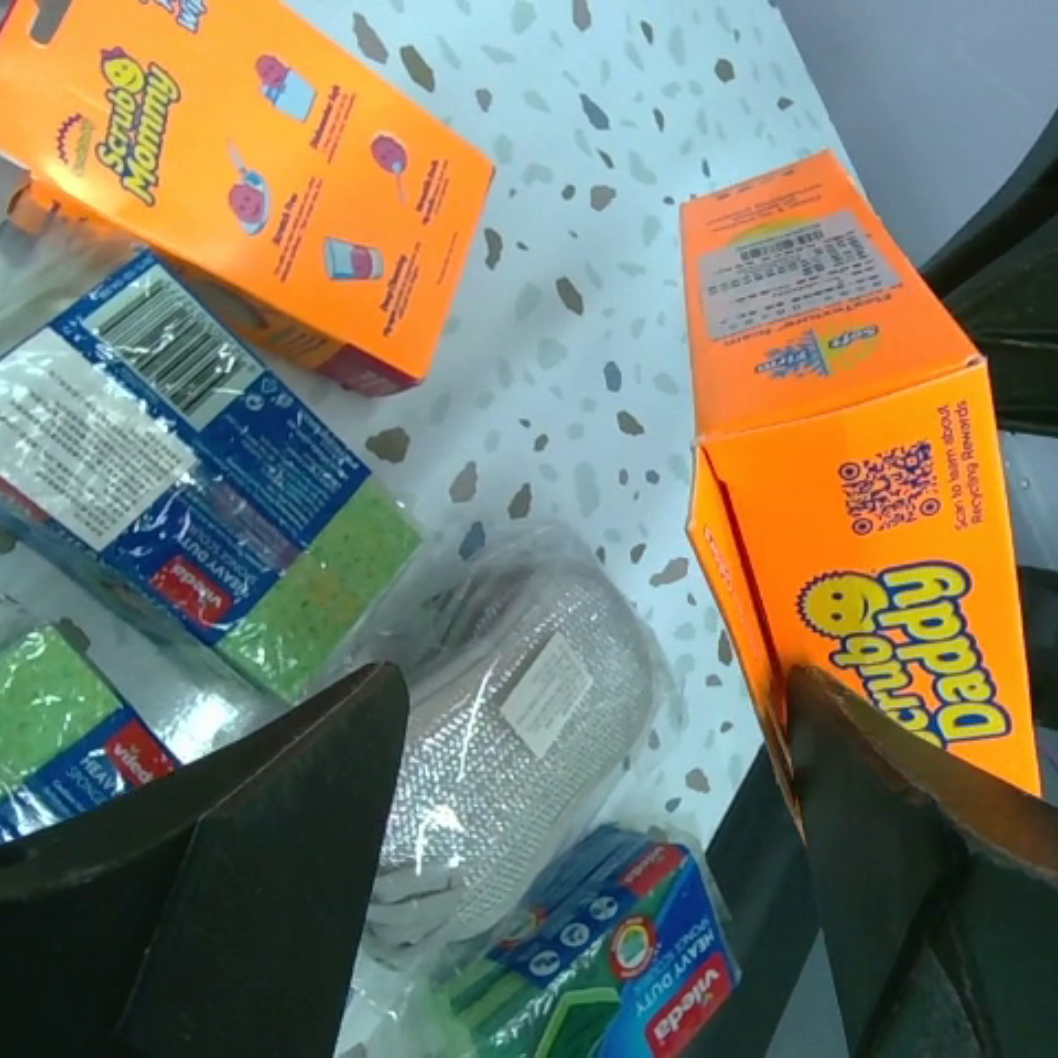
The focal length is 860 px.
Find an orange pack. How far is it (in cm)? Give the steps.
Location: (849, 519)
Endpoints: (693, 501), (999, 465)
Size in the image = sqrt((999 - 693)^2 + (501 - 465)^2) = 308 px
True size ≈ 4.4 cm
Depth = focal length * true size / size in the image = 860 * 4.4 / 308 = 12.3 cm
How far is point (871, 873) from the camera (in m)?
0.10
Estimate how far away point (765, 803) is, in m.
0.50
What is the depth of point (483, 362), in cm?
39.1
